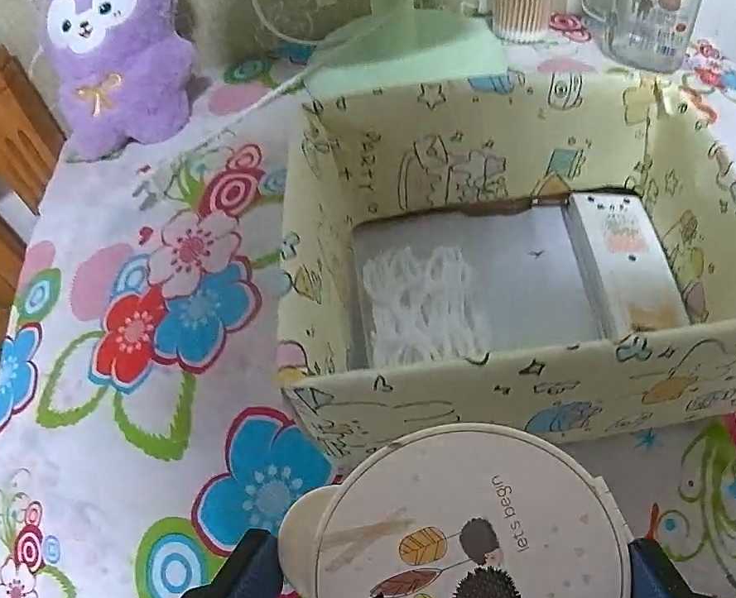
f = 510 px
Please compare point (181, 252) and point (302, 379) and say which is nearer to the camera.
point (302, 379)
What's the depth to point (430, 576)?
99 mm
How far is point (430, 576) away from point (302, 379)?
73 mm
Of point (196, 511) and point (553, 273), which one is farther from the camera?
point (553, 273)
